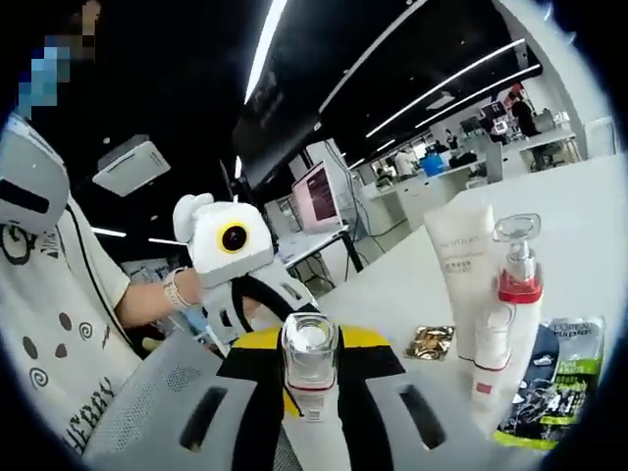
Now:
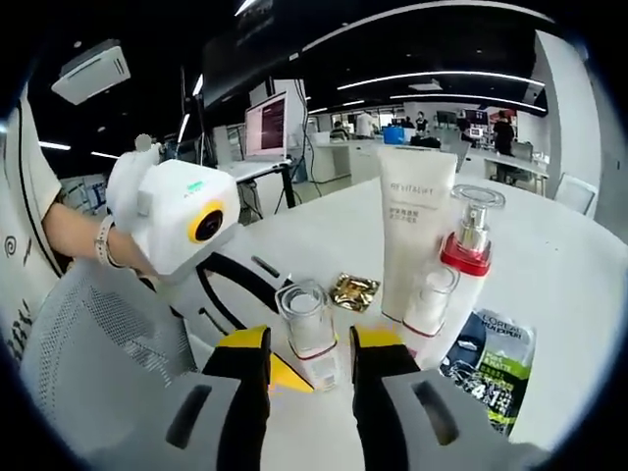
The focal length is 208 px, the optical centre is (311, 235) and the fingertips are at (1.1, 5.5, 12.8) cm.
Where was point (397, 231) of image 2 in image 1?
[457, 282]
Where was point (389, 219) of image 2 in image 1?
[447, 274]
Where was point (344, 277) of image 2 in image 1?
[421, 329]
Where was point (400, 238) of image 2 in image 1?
[461, 289]
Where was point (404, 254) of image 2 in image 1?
[467, 302]
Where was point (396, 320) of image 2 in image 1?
[471, 360]
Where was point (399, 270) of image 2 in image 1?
[466, 317]
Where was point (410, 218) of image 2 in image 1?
[465, 268]
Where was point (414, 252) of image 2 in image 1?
[475, 298]
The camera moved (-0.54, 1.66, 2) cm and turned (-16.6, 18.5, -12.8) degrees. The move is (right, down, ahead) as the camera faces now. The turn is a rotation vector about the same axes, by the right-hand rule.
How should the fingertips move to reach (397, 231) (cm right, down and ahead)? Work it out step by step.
In image 1: (457, 282)
Lens distortion: too large to triangulate
Depth by eye ≈ 14.6 cm
Right of the camera ≈ 6.5 cm
Down from the camera ≈ -0.4 cm
Offset = (right, down, depth) - fingertips = (6.5, -0.4, 14.6) - (1.1, 5.5, 12.8) = (5.4, -5.9, 1.8) cm
Is that point where the fingertips would close? no
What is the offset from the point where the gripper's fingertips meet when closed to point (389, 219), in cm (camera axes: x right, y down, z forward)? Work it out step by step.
In image 1: (447, 274)
Lens distortion: too large to triangulate
Depth by eye ≈ 14.9 cm
Right of the camera ≈ 5.9 cm
Down from the camera ≈ -1.3 cm
Offset = (right, down, depth) - fingertips = (5.9, -1.3, 14.9) - (1.1, 5.5, 12.8) = (4.8, -6.8, 2.1) cm
Is that point where the fingertips would close? no
